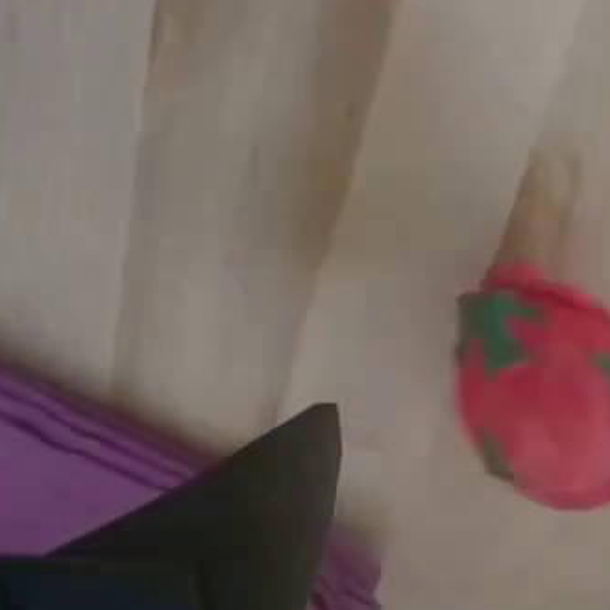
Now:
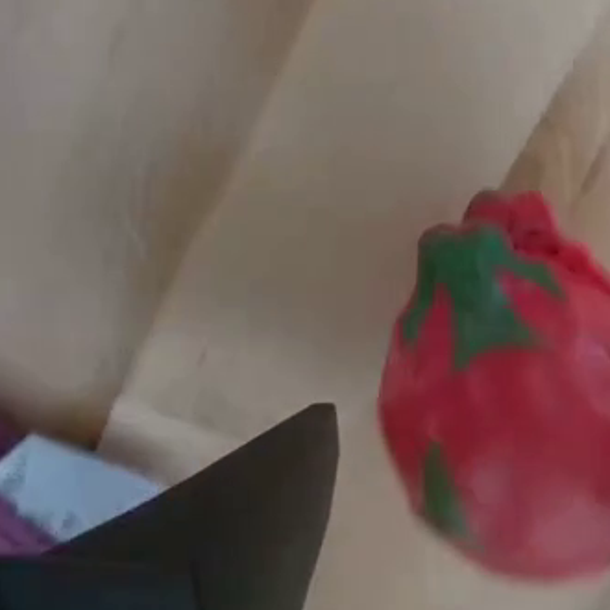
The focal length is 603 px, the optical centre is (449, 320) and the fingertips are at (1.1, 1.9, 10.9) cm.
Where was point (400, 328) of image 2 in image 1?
[457, 354]
